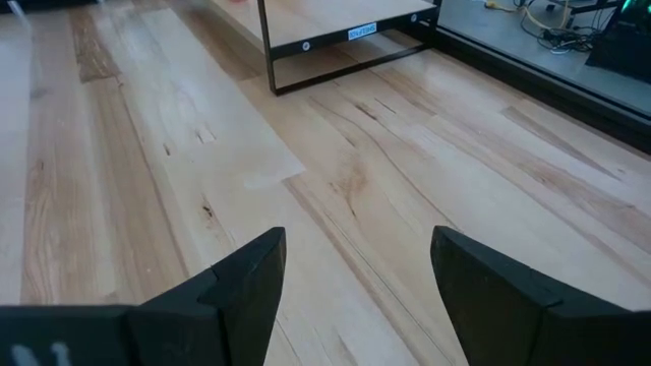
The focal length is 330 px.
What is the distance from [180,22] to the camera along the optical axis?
44.9 centimetres

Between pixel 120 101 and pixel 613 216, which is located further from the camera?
pixel 120 101

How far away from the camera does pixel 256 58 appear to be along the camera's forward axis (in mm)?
370

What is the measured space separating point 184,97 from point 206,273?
11.23 inches

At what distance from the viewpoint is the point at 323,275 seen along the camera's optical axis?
7.12 inches

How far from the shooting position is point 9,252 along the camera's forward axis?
0.19 metres

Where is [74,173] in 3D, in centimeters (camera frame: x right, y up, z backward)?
(-18.6, 0.8, -24.1)

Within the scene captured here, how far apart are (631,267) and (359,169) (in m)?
0.17

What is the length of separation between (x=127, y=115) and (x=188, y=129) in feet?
0.21

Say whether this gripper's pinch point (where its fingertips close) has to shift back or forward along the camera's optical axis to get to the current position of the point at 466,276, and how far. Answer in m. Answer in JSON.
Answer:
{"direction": "back", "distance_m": 0.027}

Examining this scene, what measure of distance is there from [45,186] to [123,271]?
0.357 feet

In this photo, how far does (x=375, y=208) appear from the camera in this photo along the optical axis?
214mm

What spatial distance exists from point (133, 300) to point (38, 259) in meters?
0.07

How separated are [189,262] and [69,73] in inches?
11.93

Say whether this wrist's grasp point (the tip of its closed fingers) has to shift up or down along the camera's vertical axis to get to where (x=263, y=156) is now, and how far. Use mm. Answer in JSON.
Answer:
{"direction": "up", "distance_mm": 40}

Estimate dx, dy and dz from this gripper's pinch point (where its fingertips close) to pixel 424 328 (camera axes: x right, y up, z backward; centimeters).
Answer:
(3.7, -5.2, -5.0)

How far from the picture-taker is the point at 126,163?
0.812ft

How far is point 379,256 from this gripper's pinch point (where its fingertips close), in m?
0.09

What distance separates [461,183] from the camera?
9.02 inches

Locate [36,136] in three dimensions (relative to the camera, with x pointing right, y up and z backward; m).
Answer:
(-0.243, 0.039, -0.272)

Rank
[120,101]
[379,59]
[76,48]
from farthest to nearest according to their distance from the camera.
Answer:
[76,48] > [379,59] > [120,101]

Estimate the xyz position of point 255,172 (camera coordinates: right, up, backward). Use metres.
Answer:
(-0.052, 0.008, -0.239)

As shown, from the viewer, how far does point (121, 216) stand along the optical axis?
21.2 centimetres

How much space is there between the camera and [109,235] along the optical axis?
20.1 cm

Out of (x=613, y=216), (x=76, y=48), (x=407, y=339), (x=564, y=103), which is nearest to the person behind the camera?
(x=407, y=339)

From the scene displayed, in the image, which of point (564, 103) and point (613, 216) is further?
point (564, 103)
